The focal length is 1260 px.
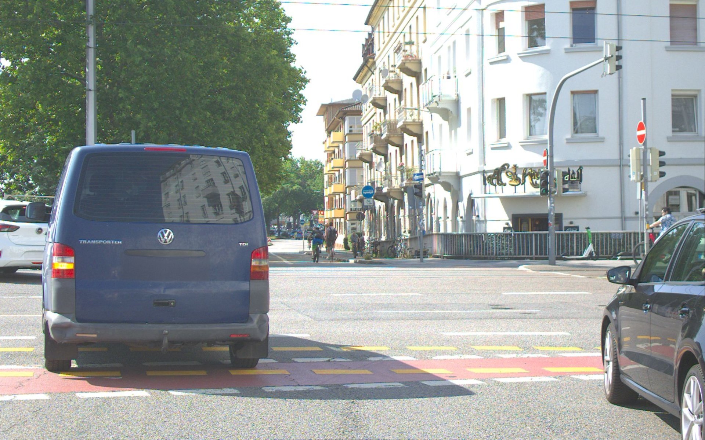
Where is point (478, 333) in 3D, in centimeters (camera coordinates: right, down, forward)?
(150, 138, 1477)

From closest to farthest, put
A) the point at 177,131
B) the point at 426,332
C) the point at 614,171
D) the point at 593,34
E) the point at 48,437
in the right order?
the point at 48,437 → the point at 426,332 → the point at 177,131 → the point at 614,171 → the point at 593,34

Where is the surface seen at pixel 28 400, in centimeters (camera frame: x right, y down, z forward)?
(-233, 133, 910)

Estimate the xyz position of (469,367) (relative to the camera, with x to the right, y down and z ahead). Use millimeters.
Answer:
(1091, 1383, 11543)

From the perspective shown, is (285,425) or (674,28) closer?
(285,425)

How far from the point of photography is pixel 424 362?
12.0 metres

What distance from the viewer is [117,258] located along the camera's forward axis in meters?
9.76

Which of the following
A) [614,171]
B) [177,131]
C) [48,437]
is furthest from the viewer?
[614,171]

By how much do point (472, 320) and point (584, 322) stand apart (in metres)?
1.47

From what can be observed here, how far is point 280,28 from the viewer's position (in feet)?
186

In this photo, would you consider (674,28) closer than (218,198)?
No

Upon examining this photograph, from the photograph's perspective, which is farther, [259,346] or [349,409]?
[259,346]

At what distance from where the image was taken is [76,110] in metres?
45.1

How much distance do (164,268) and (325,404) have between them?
174cm

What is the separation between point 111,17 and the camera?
1749 inches

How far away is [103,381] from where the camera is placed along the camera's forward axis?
33.7 feet

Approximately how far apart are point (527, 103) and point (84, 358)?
40476mm

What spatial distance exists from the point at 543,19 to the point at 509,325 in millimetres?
37407

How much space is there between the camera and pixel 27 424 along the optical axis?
26.8ft

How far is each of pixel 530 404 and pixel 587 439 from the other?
143 centimetres

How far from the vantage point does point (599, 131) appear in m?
48.1

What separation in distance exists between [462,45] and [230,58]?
49.5 feet

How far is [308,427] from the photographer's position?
8.27 m
